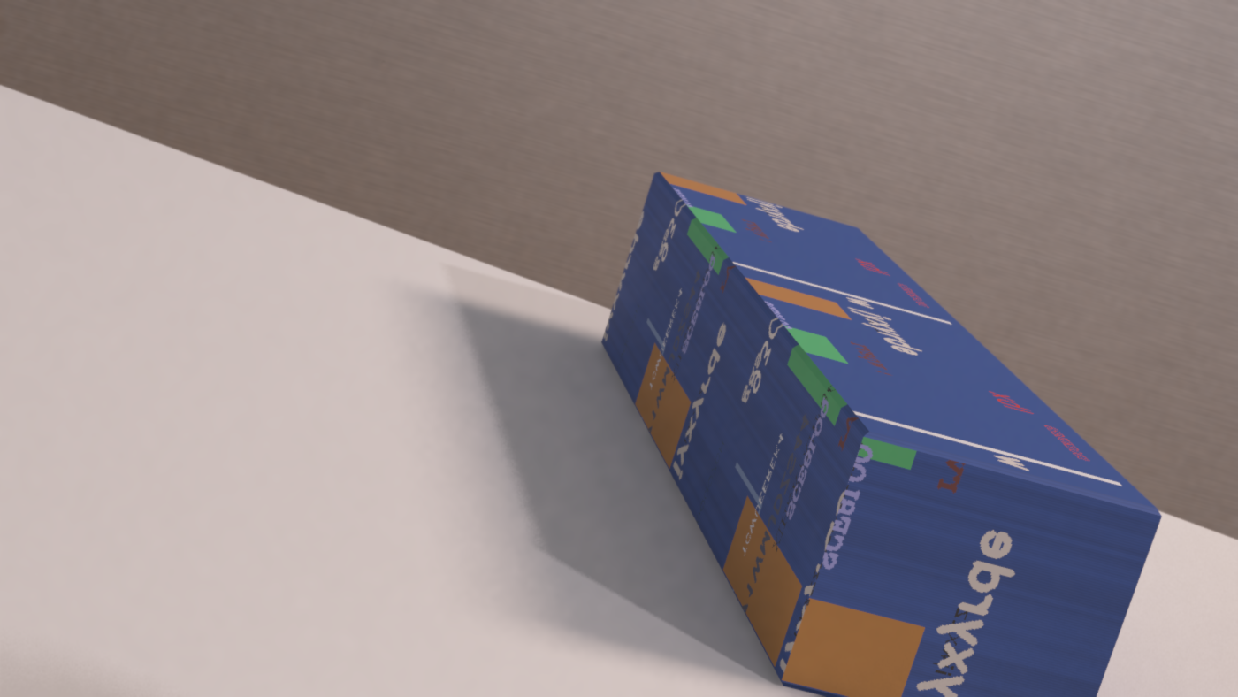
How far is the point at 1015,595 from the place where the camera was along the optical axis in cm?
39.0

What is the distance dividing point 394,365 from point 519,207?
2691 mm

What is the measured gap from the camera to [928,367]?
444 mm

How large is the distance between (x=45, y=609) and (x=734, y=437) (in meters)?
0.149

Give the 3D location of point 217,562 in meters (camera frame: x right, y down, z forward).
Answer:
(-0.054, 0.029, 0.367)

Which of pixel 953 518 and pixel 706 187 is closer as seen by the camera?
pixel 953 518

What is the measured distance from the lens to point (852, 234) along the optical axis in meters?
0.564

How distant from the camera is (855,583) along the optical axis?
0.386 meters

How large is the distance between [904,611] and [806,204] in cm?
283.2

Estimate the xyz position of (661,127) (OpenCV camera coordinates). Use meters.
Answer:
(0.049, -0.258, 3.177)

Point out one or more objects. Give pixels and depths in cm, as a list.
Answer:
- box [867, 462]: 38.2 cm

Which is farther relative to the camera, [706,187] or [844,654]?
[706,187]

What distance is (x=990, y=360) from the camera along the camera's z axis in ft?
1.536

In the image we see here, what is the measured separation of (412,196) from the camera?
317.9cm

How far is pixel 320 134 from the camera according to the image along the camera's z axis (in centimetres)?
315.6

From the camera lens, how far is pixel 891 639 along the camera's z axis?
38.9cm

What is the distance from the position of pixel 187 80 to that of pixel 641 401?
267.6 cm

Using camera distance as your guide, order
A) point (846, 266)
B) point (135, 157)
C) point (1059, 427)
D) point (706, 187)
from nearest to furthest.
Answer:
1. point (1059, 427)
2. point (846, 266)
3. point (706, 187)
4. point (135, 157)
